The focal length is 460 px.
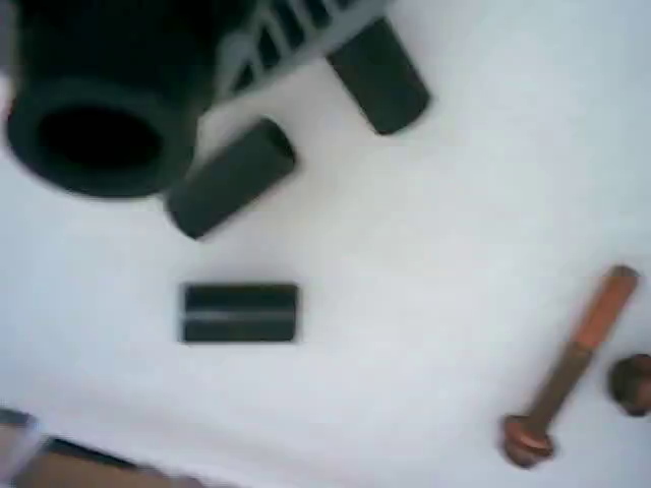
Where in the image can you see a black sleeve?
(97,137)

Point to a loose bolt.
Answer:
[570, 367]

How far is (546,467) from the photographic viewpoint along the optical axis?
21.6 cm

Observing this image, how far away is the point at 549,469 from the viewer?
0.708 ft
